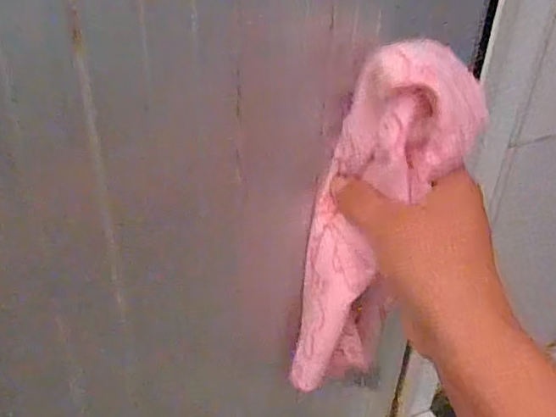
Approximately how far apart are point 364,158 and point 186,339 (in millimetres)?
341

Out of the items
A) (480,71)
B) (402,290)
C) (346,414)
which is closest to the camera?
(402,290)

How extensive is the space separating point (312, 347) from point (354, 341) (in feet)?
0.110

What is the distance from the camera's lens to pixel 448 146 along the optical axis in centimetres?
25.9

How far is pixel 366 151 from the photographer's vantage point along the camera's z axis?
0.287 metres

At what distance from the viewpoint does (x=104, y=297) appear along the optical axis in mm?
498

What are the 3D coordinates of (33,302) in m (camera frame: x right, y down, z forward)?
(-0.198, 0.076, 0.444)

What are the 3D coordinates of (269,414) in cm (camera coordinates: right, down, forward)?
(-0.9, 22.4, 59.6)

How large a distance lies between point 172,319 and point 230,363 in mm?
82

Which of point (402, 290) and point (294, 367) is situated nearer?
point (402, 290)

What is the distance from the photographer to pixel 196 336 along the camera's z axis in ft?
1.861

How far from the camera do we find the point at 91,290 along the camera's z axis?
0.489 meters

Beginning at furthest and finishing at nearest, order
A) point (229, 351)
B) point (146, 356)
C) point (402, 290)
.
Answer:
point (229, 351), point (146, 356), point (402, 290)

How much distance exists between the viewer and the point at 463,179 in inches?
11.26

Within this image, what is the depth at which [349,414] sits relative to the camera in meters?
0.651

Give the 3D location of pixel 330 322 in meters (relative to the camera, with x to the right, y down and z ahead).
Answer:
(0.030, 0.064, 0.308)

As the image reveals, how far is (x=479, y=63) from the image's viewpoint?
1.456ft

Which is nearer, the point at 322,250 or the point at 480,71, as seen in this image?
the point at 322,250

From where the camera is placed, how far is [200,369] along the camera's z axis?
1.841ft

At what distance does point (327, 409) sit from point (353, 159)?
0.426m

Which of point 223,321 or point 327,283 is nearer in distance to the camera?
point 327,283

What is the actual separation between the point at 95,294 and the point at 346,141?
301mm

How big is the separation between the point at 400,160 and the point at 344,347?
5.14 inches
